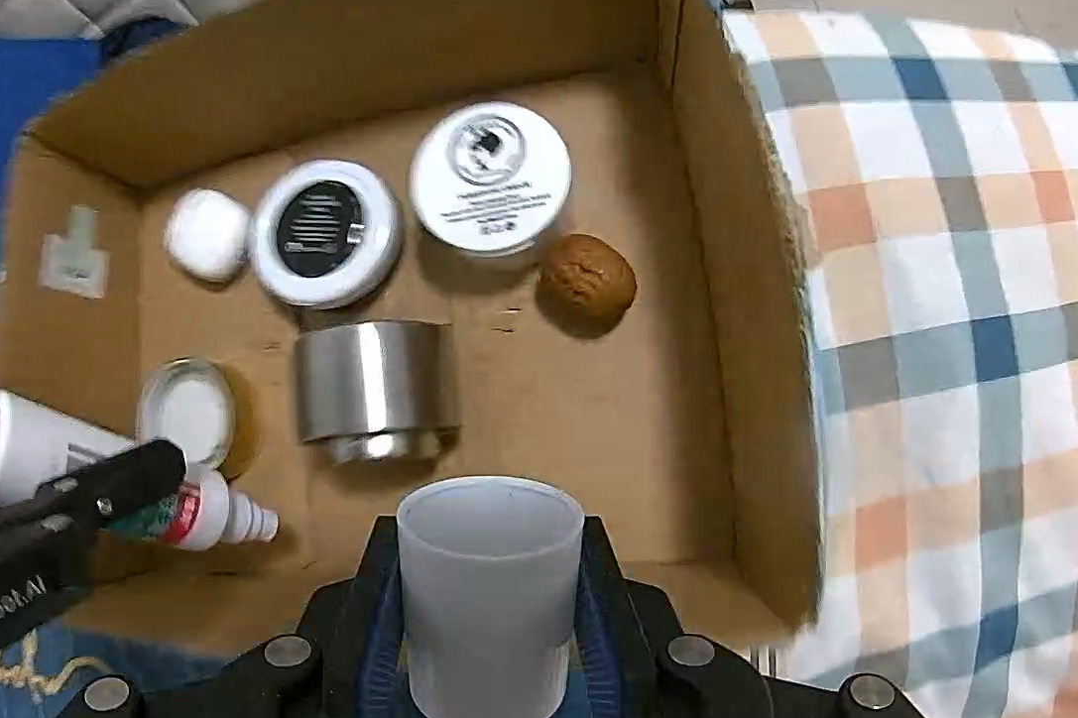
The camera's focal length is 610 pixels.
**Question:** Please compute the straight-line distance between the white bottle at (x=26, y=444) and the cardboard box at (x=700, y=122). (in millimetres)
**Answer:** 258

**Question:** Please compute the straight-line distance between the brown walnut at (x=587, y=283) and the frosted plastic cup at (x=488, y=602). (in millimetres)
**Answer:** 160

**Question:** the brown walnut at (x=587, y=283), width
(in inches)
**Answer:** 1.5

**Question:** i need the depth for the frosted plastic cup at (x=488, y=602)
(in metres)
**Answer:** 0.094

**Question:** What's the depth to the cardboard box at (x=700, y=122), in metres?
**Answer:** 0.209

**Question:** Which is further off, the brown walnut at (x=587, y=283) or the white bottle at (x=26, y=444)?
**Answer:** brown walnut

